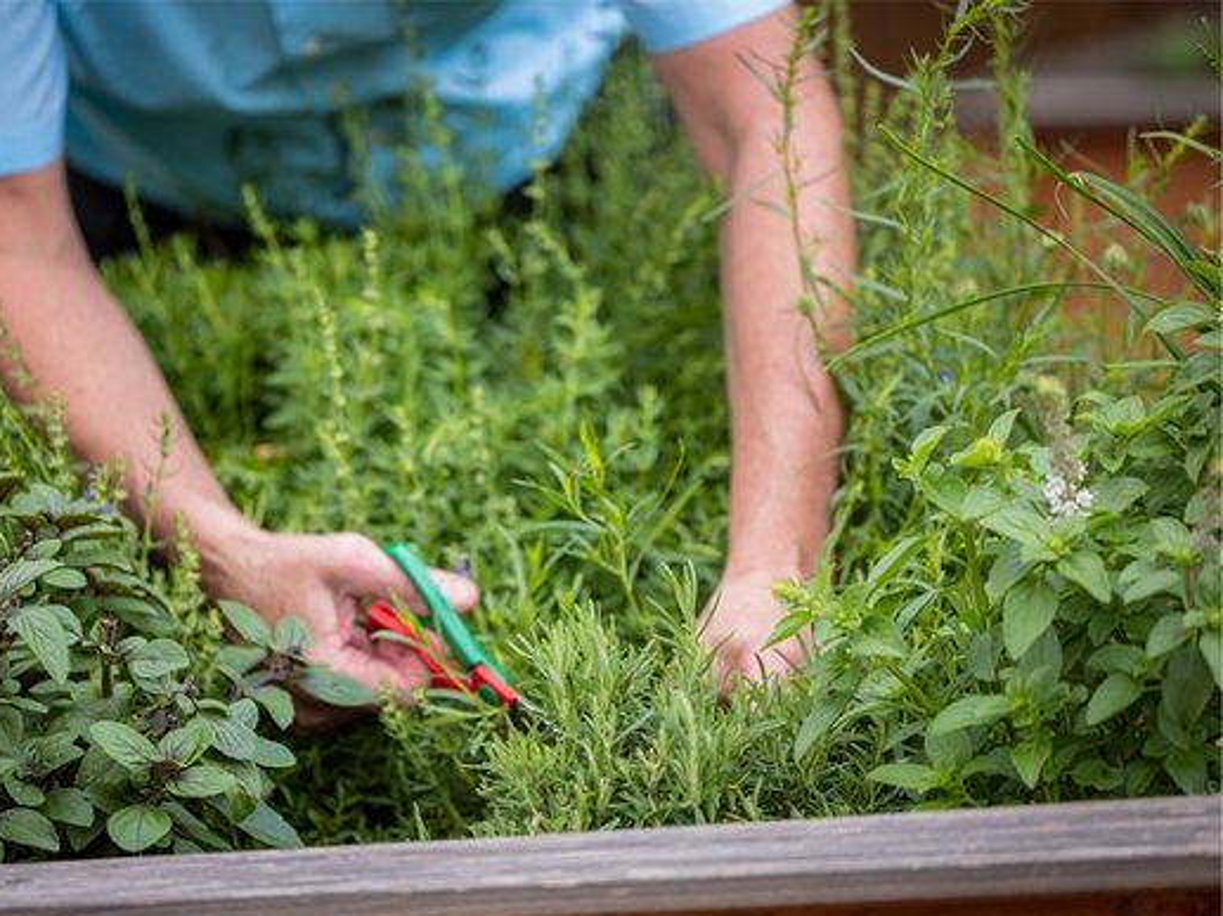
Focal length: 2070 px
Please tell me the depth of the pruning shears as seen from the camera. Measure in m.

Approx. 1.29 m.

